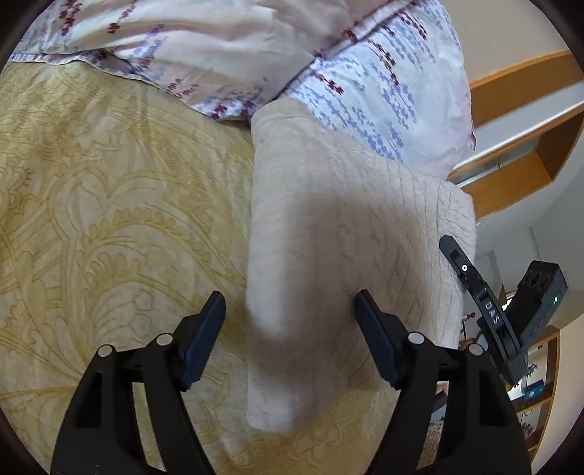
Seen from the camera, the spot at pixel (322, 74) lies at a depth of 19 cm.
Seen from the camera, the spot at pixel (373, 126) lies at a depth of 23 cm.
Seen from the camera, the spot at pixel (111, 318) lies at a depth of 8 cm.
